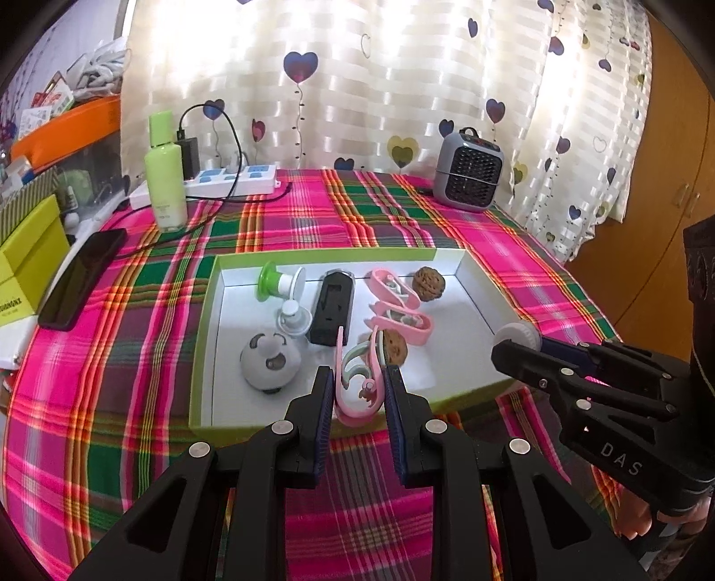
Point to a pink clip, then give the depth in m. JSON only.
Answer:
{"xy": [358, 380], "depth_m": 0.125}

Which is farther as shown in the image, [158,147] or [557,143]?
[557,143]

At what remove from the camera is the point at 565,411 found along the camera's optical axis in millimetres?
81

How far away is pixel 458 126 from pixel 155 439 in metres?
0.69

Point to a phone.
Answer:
[83,277]

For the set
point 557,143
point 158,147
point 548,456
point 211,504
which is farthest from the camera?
point 557,143

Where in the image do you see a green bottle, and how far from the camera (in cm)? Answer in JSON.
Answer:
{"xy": [164, 174], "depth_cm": 23.0}

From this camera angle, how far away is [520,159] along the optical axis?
558 mm

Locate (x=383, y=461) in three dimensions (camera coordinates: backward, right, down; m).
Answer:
(-0.145, 0.016, 0.094)

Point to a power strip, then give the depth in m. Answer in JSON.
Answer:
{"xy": [229, 177], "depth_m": 0.352}

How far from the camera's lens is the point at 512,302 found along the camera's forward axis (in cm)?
27.2

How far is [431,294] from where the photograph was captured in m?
0.24

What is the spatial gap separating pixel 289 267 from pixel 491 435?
0.678 ft

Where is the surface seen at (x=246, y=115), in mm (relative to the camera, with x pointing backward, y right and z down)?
(-403, -210, -360)

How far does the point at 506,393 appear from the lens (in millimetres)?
184

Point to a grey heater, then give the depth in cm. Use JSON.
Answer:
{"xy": [467, 174], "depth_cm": 38.8}

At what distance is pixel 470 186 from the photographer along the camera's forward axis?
0.40 meters

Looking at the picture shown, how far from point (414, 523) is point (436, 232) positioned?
1.078 ft

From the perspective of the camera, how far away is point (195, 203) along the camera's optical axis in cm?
33.6

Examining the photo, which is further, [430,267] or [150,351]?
[430,267]

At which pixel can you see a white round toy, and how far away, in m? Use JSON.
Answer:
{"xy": [269, 360], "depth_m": 0.160}

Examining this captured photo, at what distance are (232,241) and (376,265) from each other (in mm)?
162

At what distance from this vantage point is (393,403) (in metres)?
0.09
